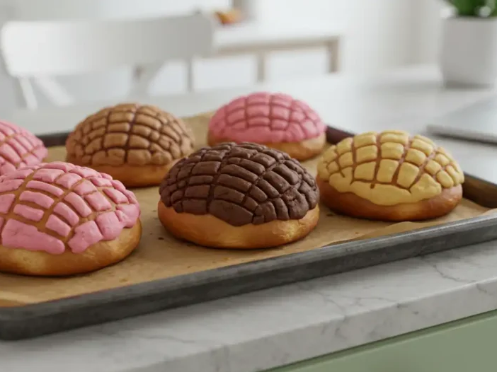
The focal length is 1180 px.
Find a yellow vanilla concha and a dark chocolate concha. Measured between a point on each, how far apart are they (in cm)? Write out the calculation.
Yellow vanilla concha: pixel (389, 168), depth ≈ 85.0 cm
Dark chocolate concha: pixel (240, 184), depth ≈ 80.5 cm
Difference across the image ≈ 11.0 cm
Depth difference = 85.0 − 80.5 = 4.5 cm
Straight-line distance = √(difference across the image² + depth difference²) = √(11.0² + 4.5²) = 11.9 cm
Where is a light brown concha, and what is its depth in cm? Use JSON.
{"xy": [130, 143], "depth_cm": 95.9}
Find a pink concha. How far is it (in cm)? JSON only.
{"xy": [51, 210], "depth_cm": 76.8}
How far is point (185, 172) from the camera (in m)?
0.830
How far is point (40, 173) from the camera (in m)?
0.797
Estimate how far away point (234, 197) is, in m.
0.802
